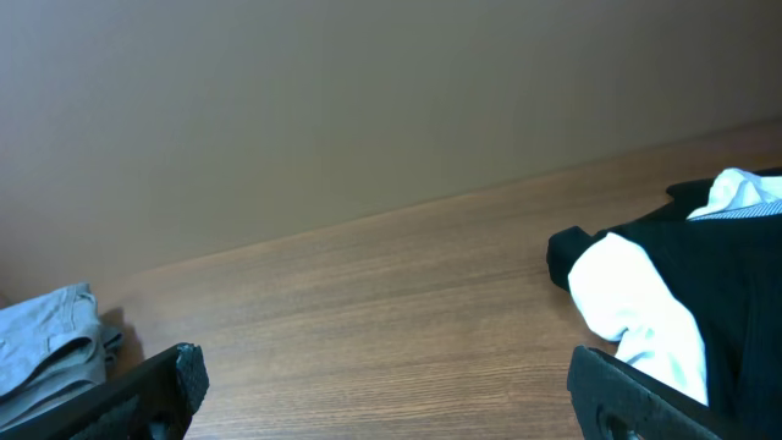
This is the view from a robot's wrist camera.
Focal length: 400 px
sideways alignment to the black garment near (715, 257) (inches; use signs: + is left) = -10.5
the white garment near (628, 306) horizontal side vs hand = right
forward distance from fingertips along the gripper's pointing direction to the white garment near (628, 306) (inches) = 6.5
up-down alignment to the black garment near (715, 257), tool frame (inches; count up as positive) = -3.6
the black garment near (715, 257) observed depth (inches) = 12.6
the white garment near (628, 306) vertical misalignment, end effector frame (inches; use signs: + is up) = -4.2
